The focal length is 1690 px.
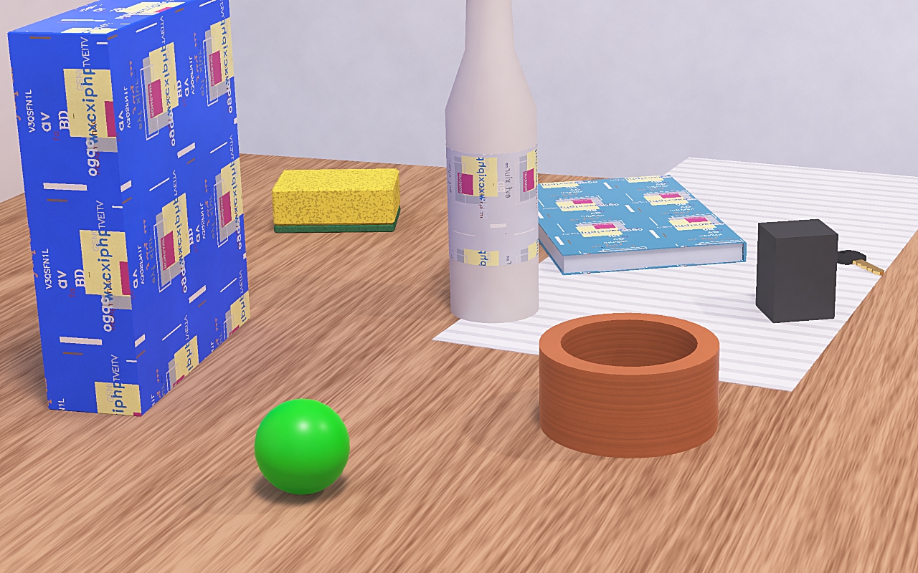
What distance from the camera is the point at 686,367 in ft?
2.955

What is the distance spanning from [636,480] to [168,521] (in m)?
0.241

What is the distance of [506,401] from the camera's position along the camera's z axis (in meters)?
0.988

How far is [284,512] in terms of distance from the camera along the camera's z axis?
2.803 feet

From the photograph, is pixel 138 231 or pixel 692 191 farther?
pixel 692 191

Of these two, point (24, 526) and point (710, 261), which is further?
point (710, 261)

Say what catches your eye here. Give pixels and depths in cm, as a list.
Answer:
- block (796, 271): 109.4 cm
- book (630, 226): 126.9 cm

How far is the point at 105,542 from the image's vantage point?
827mm

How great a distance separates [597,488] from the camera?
2.859ft

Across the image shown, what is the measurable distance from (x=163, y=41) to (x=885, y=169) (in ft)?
2.865

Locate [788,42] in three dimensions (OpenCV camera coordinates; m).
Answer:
(0.317, -0.235, 1.625)

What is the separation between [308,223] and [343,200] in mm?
34

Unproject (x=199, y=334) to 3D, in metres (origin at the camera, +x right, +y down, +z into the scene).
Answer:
(-0.162, 0.030, 1.056)

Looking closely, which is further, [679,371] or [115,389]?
[115,389]

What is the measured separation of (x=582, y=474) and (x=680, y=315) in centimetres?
26.0

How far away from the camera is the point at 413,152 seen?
1801mm

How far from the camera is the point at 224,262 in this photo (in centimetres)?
108.9

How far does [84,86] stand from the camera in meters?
0.922
